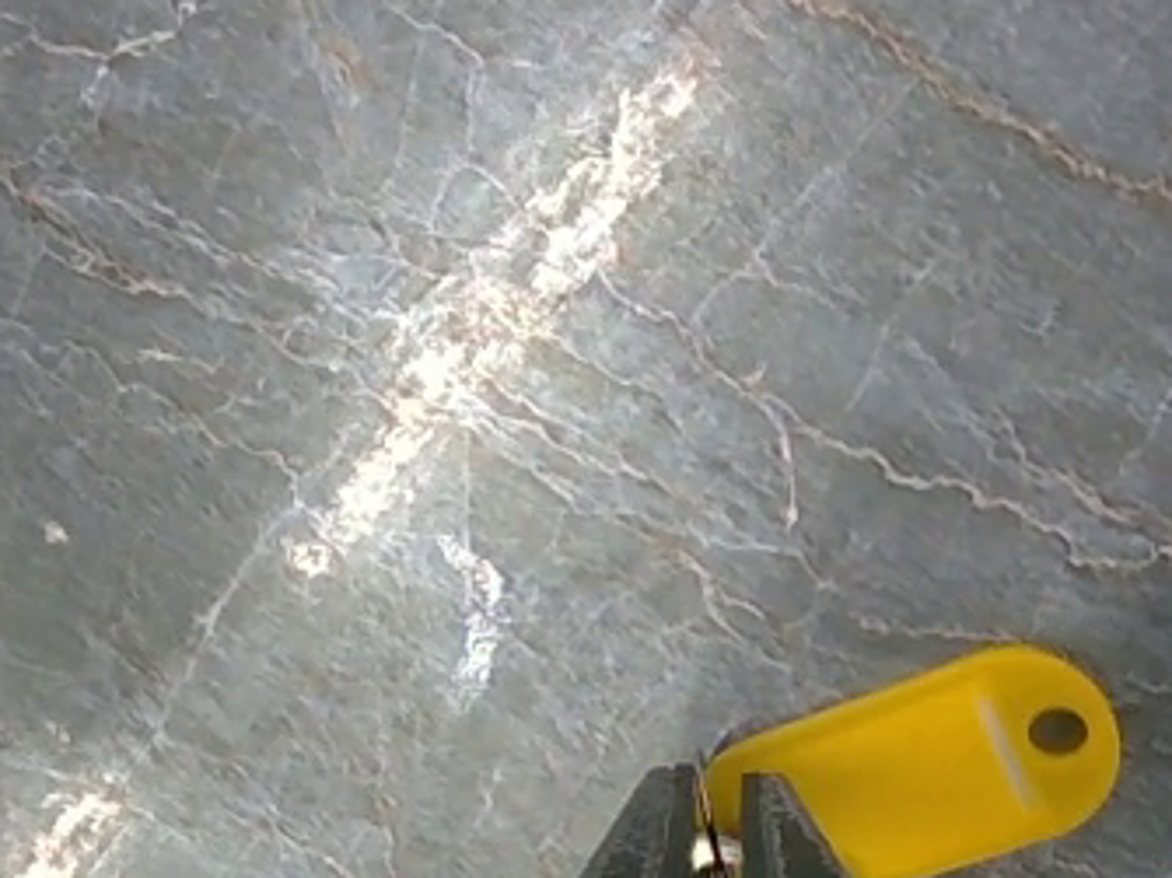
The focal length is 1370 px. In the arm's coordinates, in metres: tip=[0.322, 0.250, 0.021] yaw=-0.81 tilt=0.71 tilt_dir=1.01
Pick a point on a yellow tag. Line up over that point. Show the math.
Yellow tag: pixel (932, 764)
Spot straight below the gripper: (717, 809)
Offset right in the image ≈ 0.023 m
Offset up in the image ≈ 0.006 m
Image right, in the arm's axes = (cos(yaw), sin(yaw)) = (cos(-0.81), sin(-0.81)) = (0.689, -0.724)
Image up, in the arm's axes = (-sin(yaw), cos(yaw)) = (0.724, 0.689)
Move = offset right × image right + offset up × image up = 0.023 × (0.689, -0.724) + 0.006 × (0.724, 0.689) = (0.020, -0.013) m
Goal = tip + move = (0.322, 0.250) + (0.020, -0.013) = (0.342, 0.237) m
Distance to move = √(0.020² + (-0.013)²) = 0.024 m
Lined up to begin with (within 0.02 m)? 0.024 ≥ 0.02, so no
